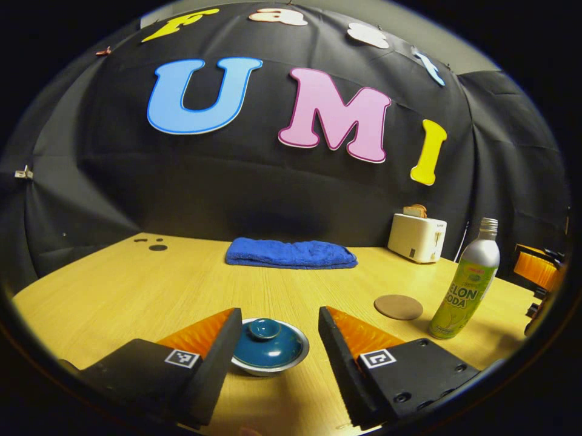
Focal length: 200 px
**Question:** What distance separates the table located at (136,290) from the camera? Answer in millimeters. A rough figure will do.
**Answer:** 220 mm

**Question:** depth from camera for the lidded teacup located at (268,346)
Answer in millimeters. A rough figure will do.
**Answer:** 119 mm

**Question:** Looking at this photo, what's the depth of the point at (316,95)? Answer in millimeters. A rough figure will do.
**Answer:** 498 mm

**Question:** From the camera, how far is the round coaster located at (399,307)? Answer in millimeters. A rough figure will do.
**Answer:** 260 mm

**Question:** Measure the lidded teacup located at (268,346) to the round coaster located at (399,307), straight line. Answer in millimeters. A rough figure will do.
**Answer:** 251 mm

